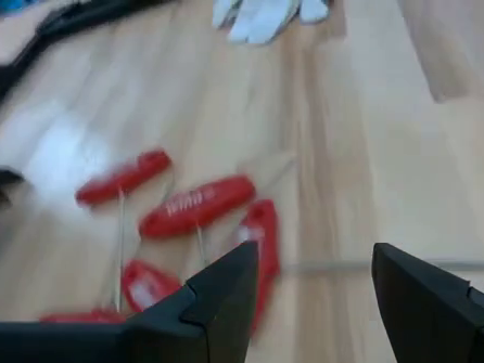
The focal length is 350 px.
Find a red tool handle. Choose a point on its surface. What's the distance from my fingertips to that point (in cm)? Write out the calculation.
Where the fingertips would meet: pixel (318, 259), depth ≈ 11.0 cm
Red tool handle: pixel (134, 172), depth ≈ 25.7 cm
Ahead = object depth - fingertip depth = 25.7 - 11.0 = 14.7 cm
Right of the fingertips ≈ -12.1 cm
Down from the fingertips ≈ -3.8 cm
Total distance = √(ahead² + right² + down²) = √(14.7² + (-12.1)² + (-3.8)²) = 19.4 cm
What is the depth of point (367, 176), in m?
0.204
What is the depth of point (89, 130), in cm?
34.3
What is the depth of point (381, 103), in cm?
23.5
